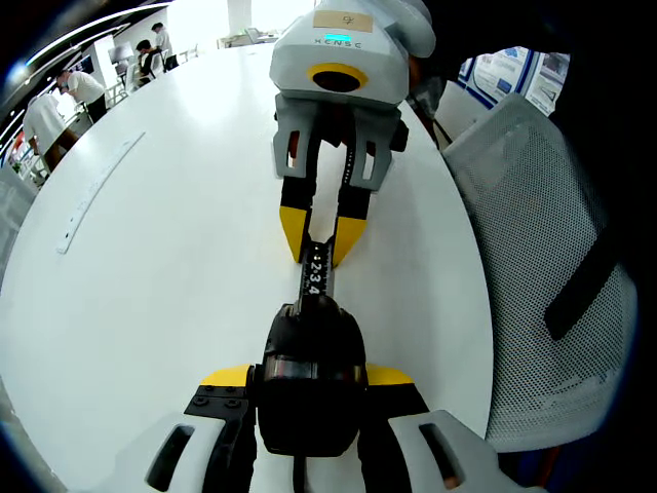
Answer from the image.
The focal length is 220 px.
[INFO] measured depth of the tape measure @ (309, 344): 7.7 centimeters
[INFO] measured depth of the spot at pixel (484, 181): 24.0 centimeters
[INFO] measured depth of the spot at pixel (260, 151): 25.5 centimeters
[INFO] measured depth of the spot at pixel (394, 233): 20.9 centimeters
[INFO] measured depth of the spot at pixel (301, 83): 8.9 centimeters
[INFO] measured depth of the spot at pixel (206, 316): 15.8 centimeters
